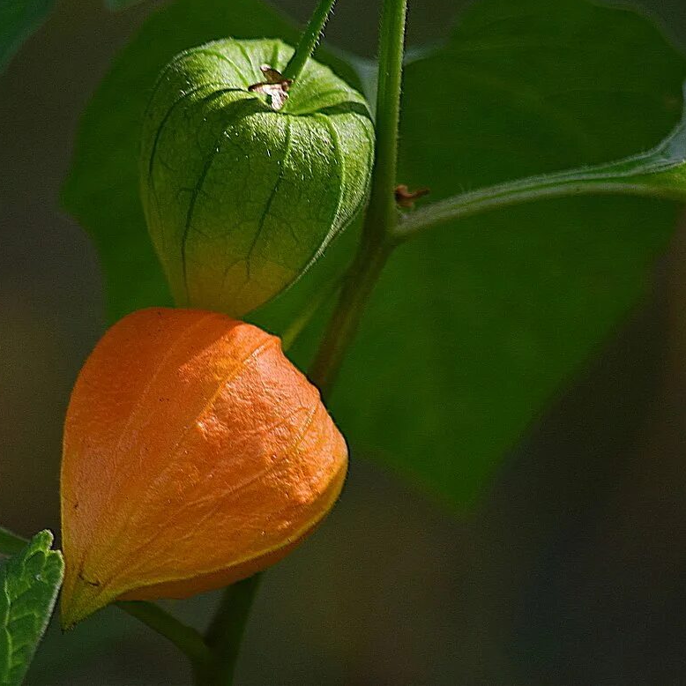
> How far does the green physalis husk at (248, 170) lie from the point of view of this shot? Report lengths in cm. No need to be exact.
approximately 25 centimetres
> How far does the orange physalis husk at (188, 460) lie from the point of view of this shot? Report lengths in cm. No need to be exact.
approximately 23 centimetres
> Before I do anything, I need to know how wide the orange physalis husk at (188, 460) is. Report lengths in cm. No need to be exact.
approximately 4 centimetres
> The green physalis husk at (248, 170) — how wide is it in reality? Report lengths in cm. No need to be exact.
approximately 3 centimetres
